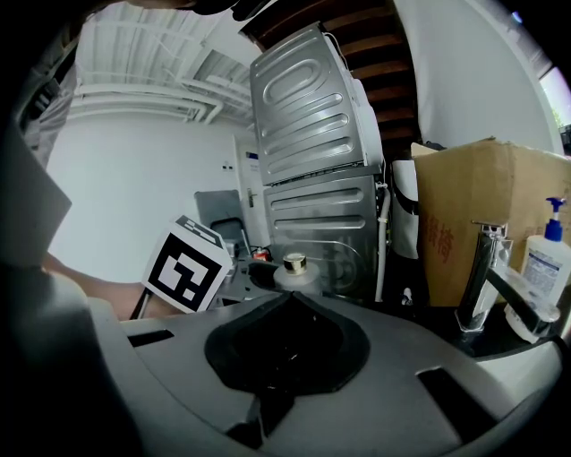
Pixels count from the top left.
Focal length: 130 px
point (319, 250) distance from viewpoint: 54.8 centimeters
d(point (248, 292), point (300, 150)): 52.6 centimeters
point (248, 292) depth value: 12.6 centimeters
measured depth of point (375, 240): 41.1 centimeters
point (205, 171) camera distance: 168.2 centimeters
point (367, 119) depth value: 34.8 centimeters
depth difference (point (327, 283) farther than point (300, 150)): 7.4 centimeters
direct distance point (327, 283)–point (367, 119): 67.1 centimeters
